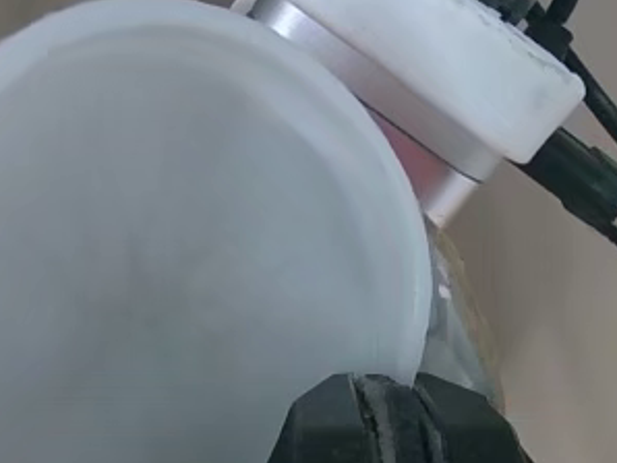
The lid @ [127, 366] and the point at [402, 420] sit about 4.3 cm from each other.
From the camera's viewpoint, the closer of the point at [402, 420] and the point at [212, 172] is the point at [402, 420].
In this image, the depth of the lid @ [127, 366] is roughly 10.4 cm.
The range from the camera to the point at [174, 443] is 10.4 cm.
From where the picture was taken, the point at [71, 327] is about 9.9 cm away.
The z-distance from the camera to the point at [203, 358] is 10.7 cm.
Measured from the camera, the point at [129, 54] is 8.8 cm away.
